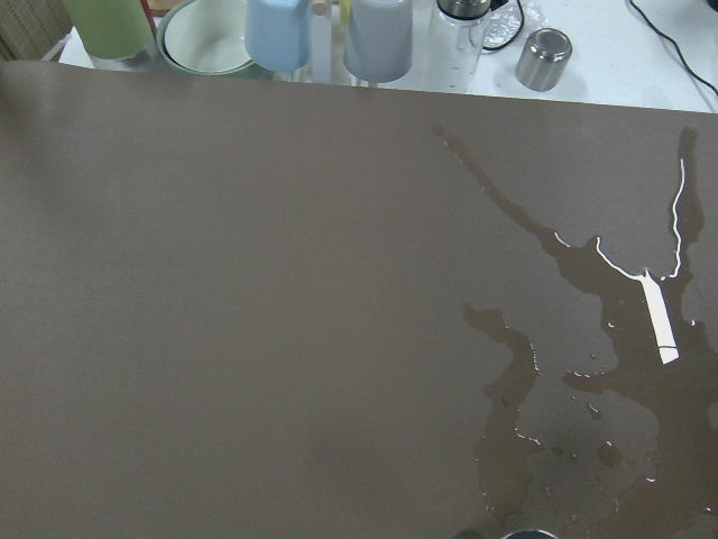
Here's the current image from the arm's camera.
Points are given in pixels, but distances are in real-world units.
pixel (467,480) to pixel (257,118) straight line: 0.359 m.
pixel (535,336) to pixel (177,113) straight line: 0.375 m.
pixel (402,82) to pixel (649,171) straight line: 0.261 m.
deeper object, pixel (177,113) vs pixel (535,336): Pixel (177,113).
pixel (467,480) depth value: 0.361 m.
pixel (257,118) observed depth: 0.490 m.
